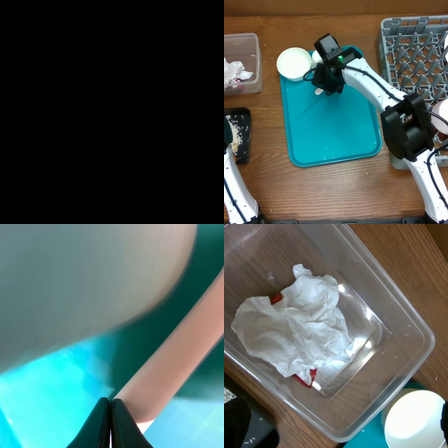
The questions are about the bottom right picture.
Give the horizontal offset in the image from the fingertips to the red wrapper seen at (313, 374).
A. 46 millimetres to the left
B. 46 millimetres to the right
A
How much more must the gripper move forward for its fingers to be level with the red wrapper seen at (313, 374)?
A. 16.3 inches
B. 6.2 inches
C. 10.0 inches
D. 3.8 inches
B
